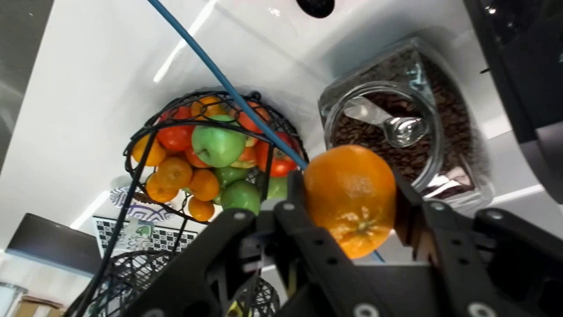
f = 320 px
### From the camera's view, to catch the apple at (x=217, y=143) before it topples sideways into the round clementine at (x=350, y=189), put the support on its right or left side?
Right

### Switching this landscape shot to portrait by rotating it 90 degrees to the right, is the apple at (x=217, y=143) below or above the round clementine at (x=350, y=189)?
Above

